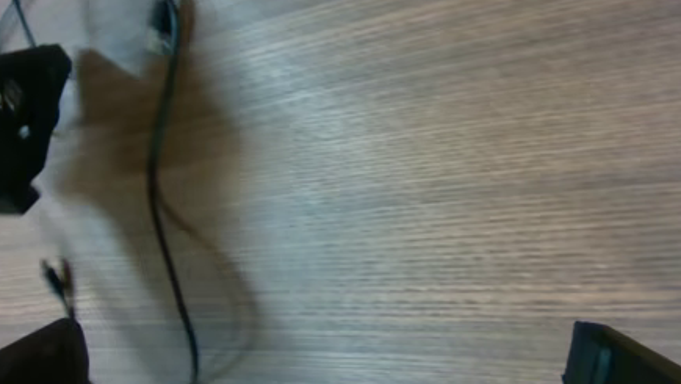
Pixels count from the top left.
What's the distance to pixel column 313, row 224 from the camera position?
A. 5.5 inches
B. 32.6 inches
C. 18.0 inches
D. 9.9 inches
D
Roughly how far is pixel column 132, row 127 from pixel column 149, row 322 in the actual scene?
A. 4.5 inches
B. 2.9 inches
A
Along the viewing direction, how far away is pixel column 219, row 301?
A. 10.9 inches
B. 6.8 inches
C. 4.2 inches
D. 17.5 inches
A
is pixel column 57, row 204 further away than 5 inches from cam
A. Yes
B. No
A
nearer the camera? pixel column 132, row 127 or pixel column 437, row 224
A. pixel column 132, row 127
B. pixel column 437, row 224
B
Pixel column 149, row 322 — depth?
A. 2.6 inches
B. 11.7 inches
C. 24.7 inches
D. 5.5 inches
B
